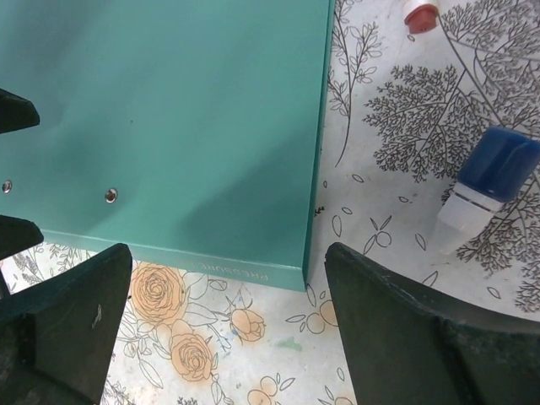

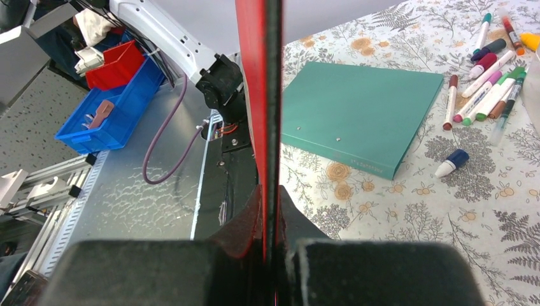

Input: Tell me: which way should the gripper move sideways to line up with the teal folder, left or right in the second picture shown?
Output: right
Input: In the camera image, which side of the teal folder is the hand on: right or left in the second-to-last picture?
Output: right
